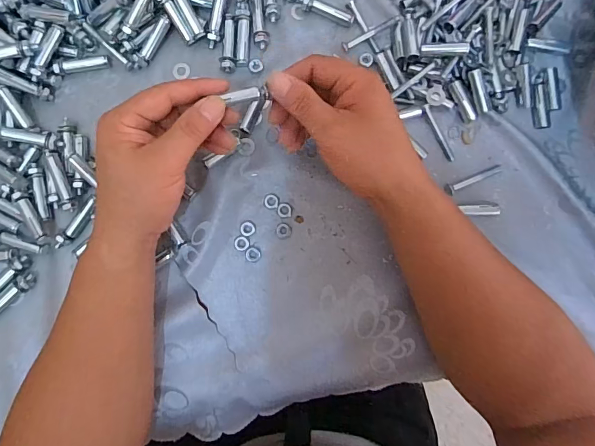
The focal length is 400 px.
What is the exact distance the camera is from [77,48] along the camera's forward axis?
352 millimetres

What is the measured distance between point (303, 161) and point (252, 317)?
147 mm

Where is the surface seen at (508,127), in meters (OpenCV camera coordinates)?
(0.190, -0.088, 0.377)

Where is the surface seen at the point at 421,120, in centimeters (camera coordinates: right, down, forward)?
(11.4, -9.8, 38.2)

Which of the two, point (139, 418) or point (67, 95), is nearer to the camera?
point (139, 418)

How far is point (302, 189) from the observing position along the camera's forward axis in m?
0.37

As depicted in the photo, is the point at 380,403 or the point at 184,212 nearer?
the point at 184,212

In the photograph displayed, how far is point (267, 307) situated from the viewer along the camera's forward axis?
14.51 inches

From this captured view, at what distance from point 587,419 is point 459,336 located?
3.53 inches

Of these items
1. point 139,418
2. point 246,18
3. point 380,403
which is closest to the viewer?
point 139,418

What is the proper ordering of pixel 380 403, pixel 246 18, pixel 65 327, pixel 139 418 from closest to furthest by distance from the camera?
pixel 65 327 → pixel 139 418 → pixel 246 18 → pixel 380 403

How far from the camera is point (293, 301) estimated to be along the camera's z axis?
14.62 inches

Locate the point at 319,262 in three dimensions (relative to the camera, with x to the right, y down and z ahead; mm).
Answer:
(18, 34, 373)

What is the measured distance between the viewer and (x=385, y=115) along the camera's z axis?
0.28 meters

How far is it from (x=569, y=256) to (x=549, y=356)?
0.12 metres

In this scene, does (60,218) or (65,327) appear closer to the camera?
(65,327)

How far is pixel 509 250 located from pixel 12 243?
0.45m

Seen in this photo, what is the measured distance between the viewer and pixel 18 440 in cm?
28.7

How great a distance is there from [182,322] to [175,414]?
0.260ft

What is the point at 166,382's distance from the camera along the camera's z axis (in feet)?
1.18

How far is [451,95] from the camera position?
371mm

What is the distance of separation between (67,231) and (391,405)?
1.452 ft

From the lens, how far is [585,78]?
38.6 centimetres
